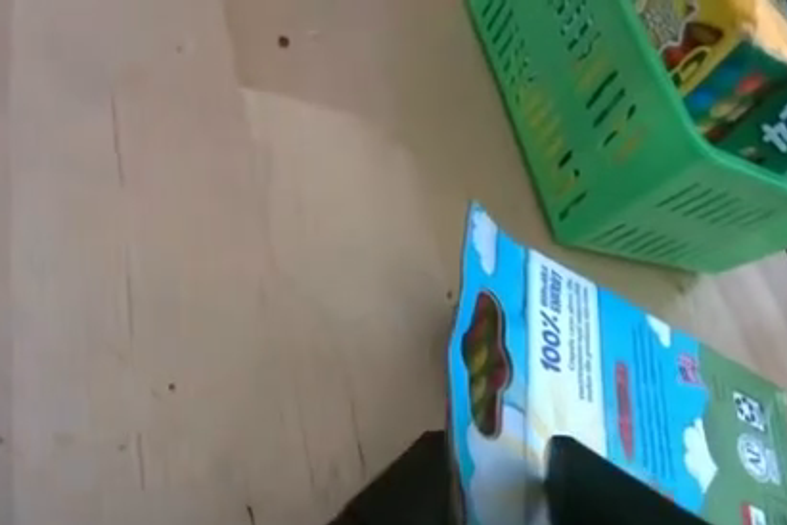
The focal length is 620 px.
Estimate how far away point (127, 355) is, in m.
0.093
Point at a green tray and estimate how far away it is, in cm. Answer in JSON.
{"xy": [617, 131], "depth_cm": 17.4}
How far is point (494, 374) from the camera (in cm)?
10.2
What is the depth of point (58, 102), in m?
0.106
